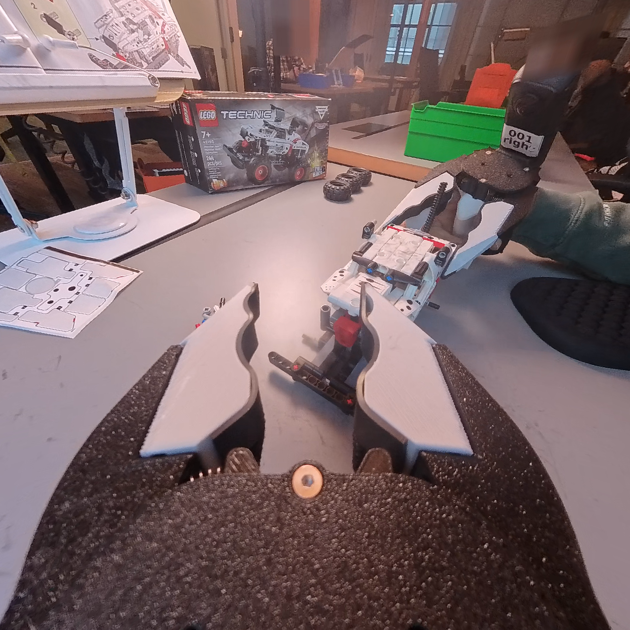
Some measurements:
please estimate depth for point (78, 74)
Point (78, 74) has a depth from the camera of 25.5 cm.
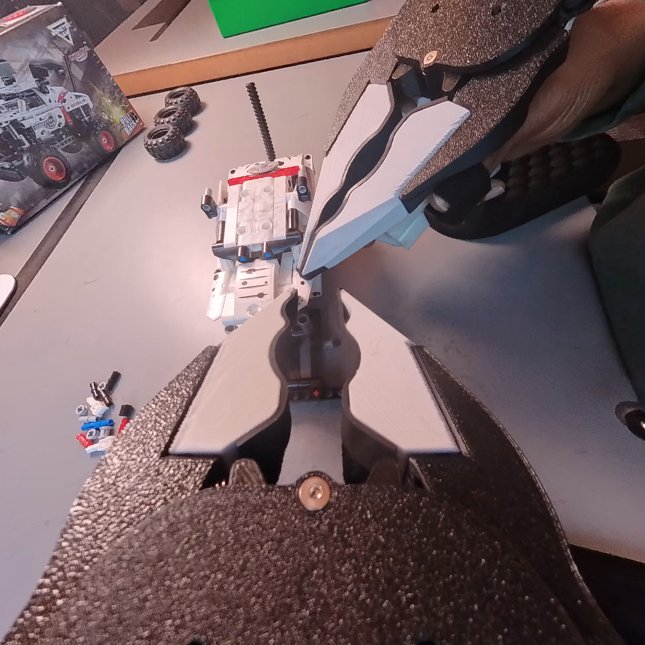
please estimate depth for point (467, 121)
Point (467, 121) has a depth from the camera of 10.8 cm.
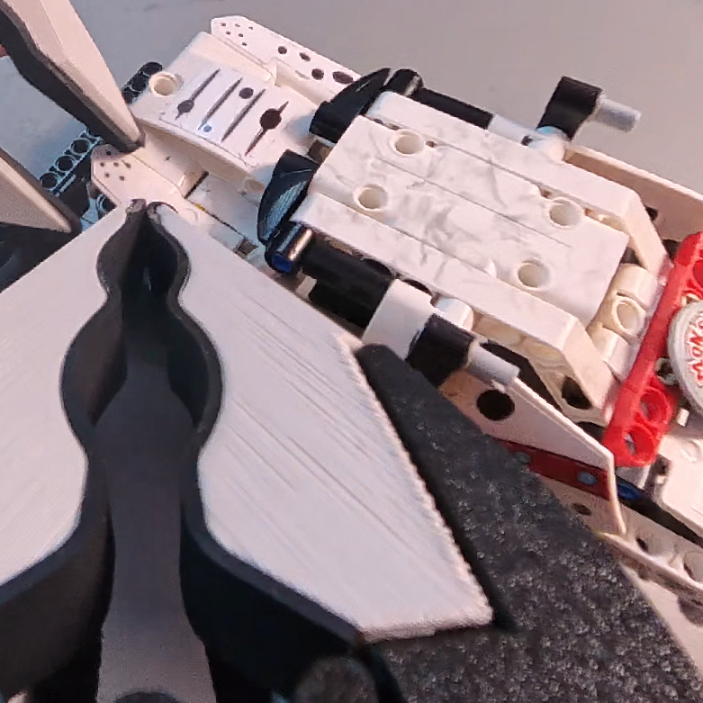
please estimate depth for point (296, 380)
Point (296, 380) has a depth from the camera of 9.4 cm.
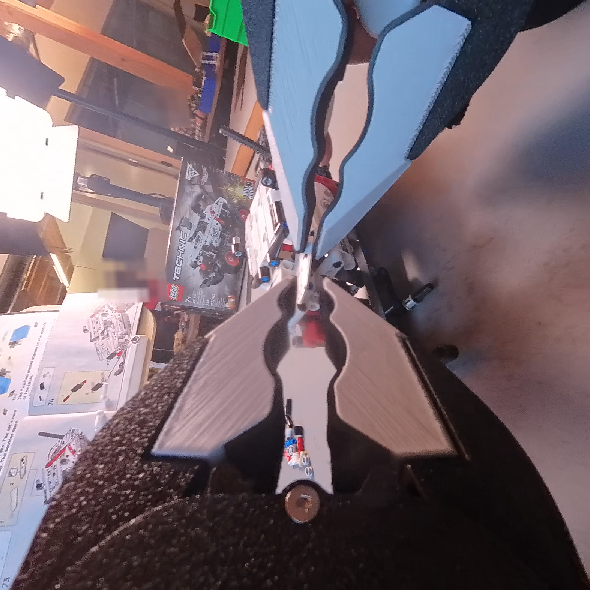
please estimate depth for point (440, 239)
Point (440, 239) has a depth from the camera of 16.9 cm.
